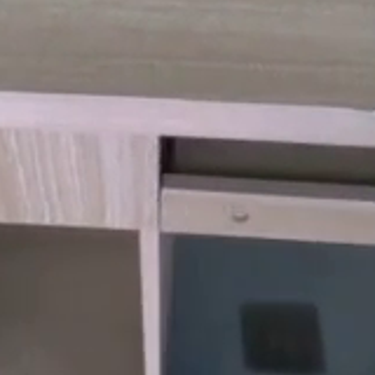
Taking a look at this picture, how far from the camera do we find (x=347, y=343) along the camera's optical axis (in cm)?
110.7

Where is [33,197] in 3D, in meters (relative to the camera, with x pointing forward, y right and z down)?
(0.522, -0.105, 0.009)

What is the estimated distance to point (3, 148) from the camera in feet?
1.583

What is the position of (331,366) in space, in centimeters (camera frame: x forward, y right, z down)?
(108.1, 20.0, 25.6)

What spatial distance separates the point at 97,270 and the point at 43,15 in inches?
23.95

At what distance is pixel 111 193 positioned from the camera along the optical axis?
51.5cm

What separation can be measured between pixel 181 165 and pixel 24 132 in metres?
0.111

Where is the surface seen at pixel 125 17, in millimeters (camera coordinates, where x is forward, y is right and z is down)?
(468, -38, -98)

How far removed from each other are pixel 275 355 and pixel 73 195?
2.131ft

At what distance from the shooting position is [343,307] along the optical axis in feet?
3.752

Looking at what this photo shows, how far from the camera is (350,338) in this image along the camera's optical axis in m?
1.112

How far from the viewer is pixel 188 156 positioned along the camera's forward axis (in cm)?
52.0

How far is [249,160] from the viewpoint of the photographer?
52.5 cm

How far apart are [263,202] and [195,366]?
1.968ft

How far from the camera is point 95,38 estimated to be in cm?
45.6

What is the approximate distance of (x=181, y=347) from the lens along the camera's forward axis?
108.9 centimetres
